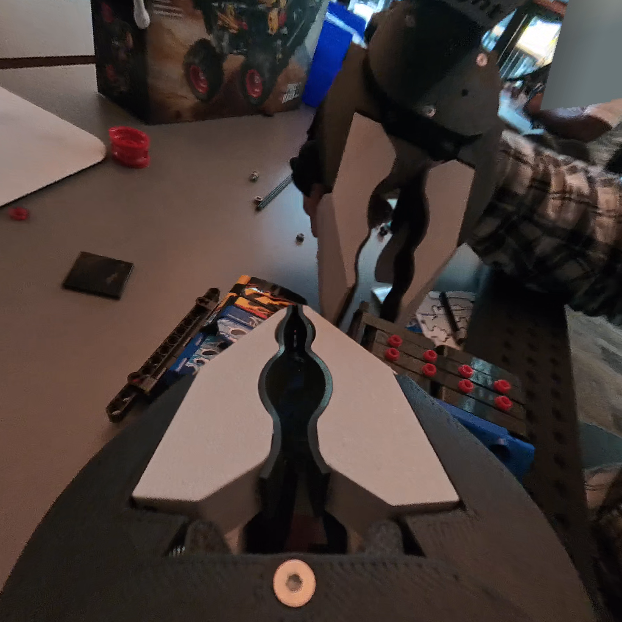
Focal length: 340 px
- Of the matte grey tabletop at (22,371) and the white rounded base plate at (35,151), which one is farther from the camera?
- That's the white rounded base plate.
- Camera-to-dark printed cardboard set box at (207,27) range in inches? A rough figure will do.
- Approximately 14 inches.
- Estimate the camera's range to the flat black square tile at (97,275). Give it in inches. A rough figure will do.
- The depth is 8 inches.
